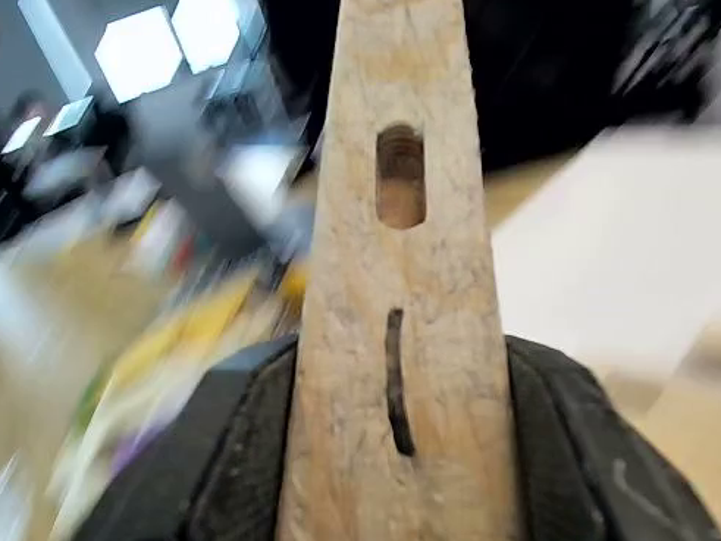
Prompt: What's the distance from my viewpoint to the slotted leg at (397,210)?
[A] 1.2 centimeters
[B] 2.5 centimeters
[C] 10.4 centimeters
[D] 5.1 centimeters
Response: C

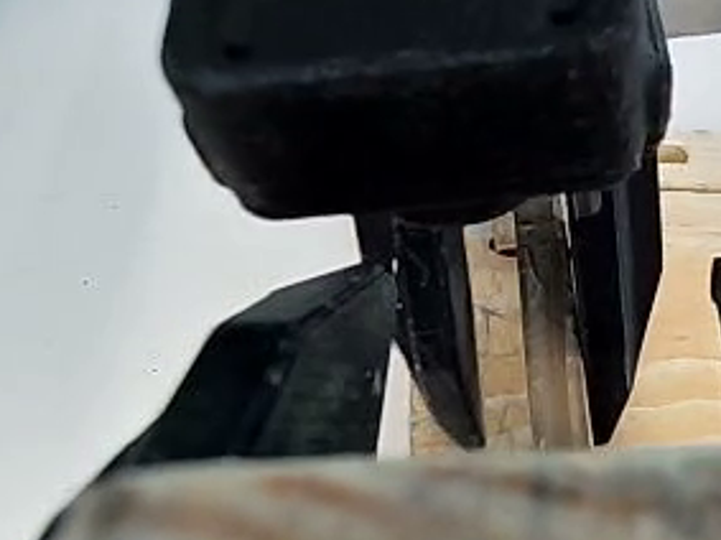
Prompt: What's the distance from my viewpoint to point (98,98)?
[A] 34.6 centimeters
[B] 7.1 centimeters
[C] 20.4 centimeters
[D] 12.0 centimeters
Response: A

